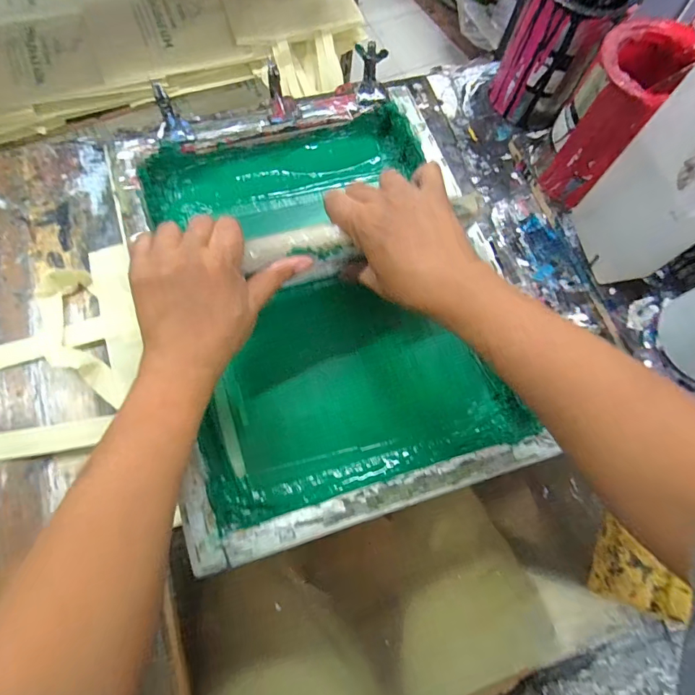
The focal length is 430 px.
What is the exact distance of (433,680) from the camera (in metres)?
0.48

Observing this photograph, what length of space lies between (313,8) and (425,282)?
97.9 cm

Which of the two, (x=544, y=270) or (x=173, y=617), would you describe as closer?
(x=173, y=617)

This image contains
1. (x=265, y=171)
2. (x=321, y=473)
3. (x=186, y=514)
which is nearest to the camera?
(x=186, y=514)

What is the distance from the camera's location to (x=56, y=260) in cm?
45.9

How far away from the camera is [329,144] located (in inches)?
20.47

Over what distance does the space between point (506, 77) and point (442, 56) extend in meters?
1.74

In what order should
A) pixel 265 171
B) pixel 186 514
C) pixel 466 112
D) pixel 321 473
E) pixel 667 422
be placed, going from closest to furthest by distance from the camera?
pixel 667 422 < pixel 186 514 < pixel 321 473 < pixel 265 171 < pixel 466 112

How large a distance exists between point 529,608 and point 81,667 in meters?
0.44

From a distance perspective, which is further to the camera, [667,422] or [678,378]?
[678,378]

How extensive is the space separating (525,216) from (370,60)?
0.26m

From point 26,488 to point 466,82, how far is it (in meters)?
0.69

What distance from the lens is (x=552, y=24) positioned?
1.491 feet

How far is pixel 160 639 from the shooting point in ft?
1.15

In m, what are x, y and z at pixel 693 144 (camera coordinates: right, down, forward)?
(0.269, -0.158, 0.332)

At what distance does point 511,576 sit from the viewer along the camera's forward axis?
50.0 cm

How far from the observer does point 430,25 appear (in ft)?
6.26

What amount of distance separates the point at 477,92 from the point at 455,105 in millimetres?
42

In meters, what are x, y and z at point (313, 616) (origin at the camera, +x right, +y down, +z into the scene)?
(-0.041, 0.326, 0.517)

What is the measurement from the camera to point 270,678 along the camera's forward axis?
18.22 inches

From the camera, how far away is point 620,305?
1.517 ft

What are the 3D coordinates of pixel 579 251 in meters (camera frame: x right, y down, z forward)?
(0.263, -0.108, 0.482)

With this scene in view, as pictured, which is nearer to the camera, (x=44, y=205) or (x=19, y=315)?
(x=19, y=315)
